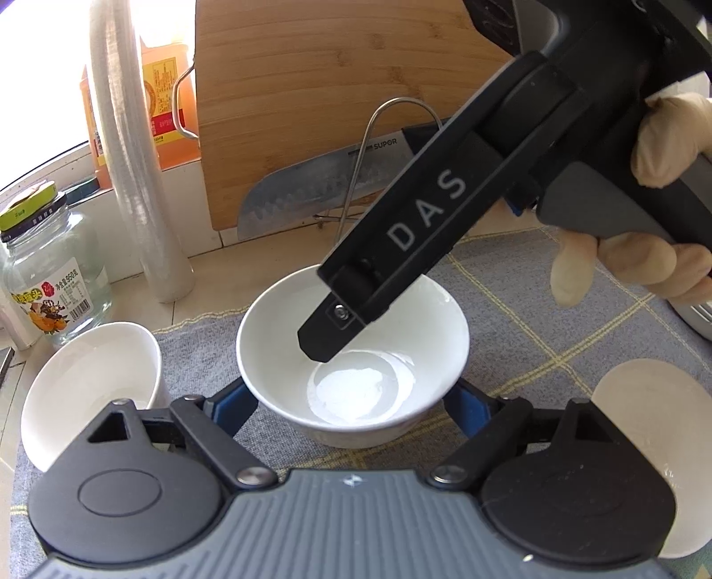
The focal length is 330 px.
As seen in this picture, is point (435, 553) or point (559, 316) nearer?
point (435, 553)

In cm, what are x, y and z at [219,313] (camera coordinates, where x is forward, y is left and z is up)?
(25.9, 11.0, -1.2)

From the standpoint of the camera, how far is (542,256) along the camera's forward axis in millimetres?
305

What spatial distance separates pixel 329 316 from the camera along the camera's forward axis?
109mm

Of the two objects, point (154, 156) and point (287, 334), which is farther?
point (154, 156)

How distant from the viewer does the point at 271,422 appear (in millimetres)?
179

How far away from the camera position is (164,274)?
0.887 ft

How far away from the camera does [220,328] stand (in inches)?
9.45

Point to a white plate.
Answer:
(653, 449)

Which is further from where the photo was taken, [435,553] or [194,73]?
[194,73]

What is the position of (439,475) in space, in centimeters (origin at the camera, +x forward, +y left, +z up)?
(5.7, -1.7, -3.5)

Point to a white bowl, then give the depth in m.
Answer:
(356, 356), 0.190 m

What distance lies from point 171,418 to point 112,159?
0.763 ft

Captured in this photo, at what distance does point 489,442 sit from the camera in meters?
0.07

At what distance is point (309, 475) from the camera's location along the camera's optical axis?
5.7 cm

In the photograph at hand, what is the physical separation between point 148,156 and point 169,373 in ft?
0.58

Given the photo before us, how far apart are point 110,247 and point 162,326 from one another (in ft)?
0.46

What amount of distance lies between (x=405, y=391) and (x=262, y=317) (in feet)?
0.28

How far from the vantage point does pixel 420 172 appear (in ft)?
0.20
